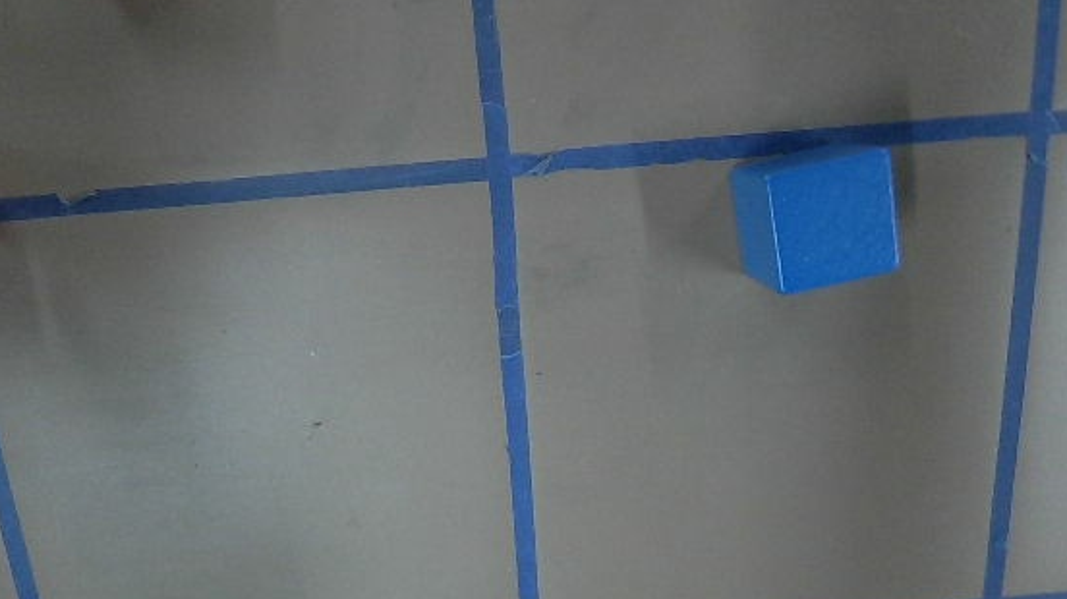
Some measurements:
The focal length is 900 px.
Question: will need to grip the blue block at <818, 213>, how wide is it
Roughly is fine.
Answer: Roughly 6 cm.

